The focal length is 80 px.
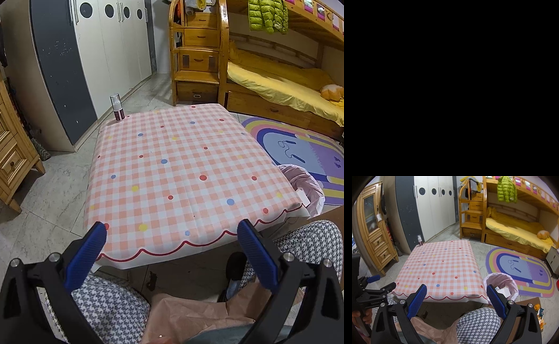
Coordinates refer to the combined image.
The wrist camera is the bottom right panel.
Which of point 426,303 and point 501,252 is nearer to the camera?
point 426,303

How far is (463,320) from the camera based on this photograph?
0.213 meters

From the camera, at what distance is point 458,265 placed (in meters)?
0.413

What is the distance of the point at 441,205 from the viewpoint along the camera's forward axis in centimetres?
153.8

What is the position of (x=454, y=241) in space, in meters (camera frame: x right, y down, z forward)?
(-0.017, -0.173, 0.615)

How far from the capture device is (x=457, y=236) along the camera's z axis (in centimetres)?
172.4

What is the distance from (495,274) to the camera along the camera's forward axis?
0.538m

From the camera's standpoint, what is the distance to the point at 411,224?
3.413 feet

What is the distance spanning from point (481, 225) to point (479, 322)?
1.612m

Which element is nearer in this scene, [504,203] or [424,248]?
[424,248]

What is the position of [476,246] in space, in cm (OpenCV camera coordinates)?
(35.3, -31.6, 136.0)

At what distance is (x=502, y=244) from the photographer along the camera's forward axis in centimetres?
125.9

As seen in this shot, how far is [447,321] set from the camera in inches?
21.11

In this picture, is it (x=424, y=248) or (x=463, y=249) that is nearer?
(x=463, y=249)

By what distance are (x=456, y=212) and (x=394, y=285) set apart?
9.271 ft

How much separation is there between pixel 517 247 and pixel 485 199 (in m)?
1.013

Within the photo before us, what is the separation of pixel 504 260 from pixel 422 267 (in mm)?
1094

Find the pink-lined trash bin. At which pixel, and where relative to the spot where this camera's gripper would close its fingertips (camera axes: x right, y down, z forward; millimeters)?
(501, 286), offset (365, 147, 436)
